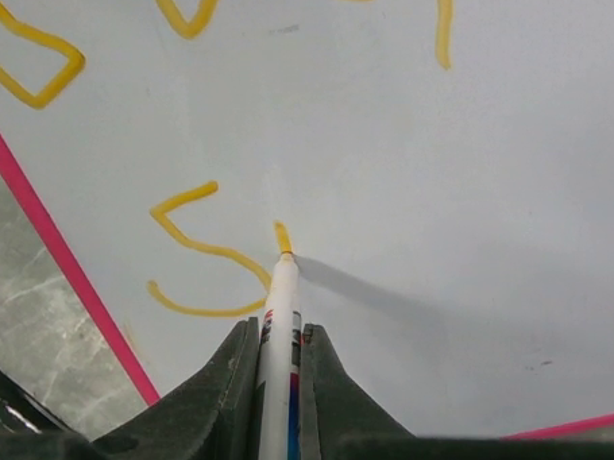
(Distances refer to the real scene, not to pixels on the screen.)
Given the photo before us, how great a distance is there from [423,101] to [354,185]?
31 millimetres

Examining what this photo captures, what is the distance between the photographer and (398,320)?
0.206 meters

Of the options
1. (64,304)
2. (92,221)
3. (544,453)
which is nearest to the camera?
(544,453)

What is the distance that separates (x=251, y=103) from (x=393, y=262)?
0.070 metres

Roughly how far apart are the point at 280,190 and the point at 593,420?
174mm

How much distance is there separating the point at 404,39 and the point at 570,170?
67 mm

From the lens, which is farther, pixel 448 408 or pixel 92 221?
pixel 448 408

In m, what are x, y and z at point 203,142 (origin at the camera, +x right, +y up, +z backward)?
(-0.029, 0.024, -0.165)

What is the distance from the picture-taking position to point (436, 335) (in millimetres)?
211

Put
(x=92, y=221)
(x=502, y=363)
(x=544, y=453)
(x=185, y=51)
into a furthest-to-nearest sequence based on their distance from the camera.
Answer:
(x=502, y=363)
(x=92, y=221)
(x=185, y=51)
(x=544, y=453)

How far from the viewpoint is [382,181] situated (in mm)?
176

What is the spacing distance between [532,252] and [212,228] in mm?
105

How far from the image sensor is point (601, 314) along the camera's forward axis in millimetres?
210

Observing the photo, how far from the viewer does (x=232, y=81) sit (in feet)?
0.514

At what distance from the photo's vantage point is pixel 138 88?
156mm

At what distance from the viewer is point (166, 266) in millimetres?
187

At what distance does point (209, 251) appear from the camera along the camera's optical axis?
185 millimetres

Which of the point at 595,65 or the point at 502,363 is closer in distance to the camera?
the point at 595,65

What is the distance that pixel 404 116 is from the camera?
165 millimetres

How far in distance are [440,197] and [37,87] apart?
117 millimetres

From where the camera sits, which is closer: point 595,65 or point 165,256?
point 595,65

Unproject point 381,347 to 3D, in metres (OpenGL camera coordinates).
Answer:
(0.027, -0.043, -0.212)

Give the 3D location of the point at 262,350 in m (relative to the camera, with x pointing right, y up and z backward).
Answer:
(-0.010, -0.026, -0.128)
